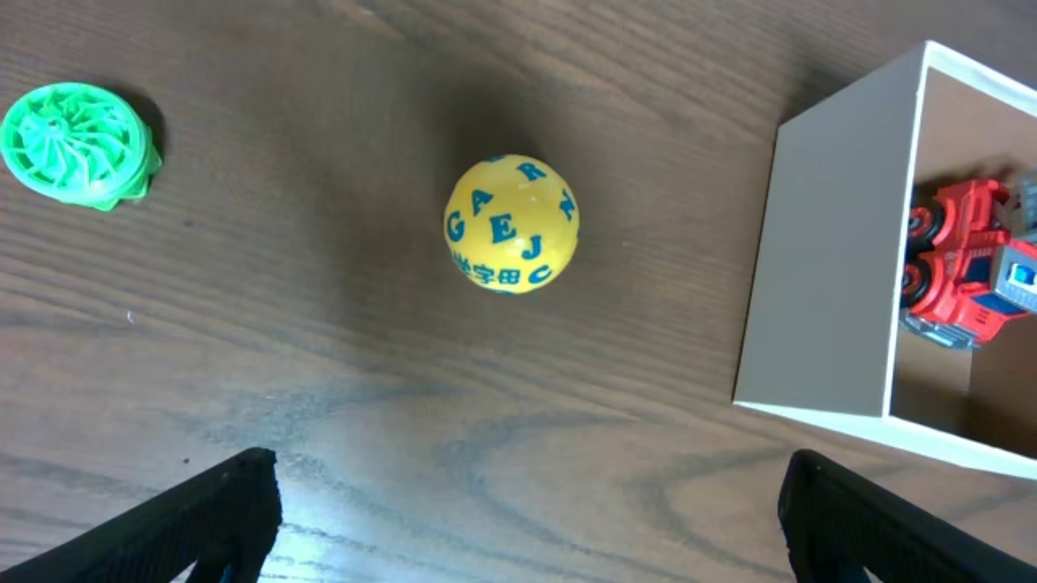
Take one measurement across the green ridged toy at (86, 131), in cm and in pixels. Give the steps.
Actual span ≈ 5.2 cm
Endpoints: (54, 198), (107, 90)
Span in the image = √((107 - 54)² + (198 - 90)²) = 120 px
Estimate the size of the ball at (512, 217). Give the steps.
Actual span ≈ 6.2 cm
Endpoints: (512, 156), (512, 292)
Span in the image = 292 - 156 = 136 px
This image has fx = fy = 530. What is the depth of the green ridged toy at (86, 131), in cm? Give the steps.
Depth = focal length × actual span / span in the image = 530 × 5.2 / 120 = 23.0 cm
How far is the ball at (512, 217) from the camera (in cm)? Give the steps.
Depth = focal length × actual span / span in the image = 530 × 6.2 / 136 = 24.2 cm
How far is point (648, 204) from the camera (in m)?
0.318
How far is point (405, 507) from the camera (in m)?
0.262
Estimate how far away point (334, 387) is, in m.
0.260
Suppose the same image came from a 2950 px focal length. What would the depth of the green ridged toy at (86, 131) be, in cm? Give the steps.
Depth = focal length × actual span / span in the image = 2950 × 5.2 / 120 = 127.8 cm
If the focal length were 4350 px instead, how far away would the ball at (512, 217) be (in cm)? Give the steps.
Depth = focal length × actual span / span in the image = 4350 × 6.2 / 136 = 198.3 cm
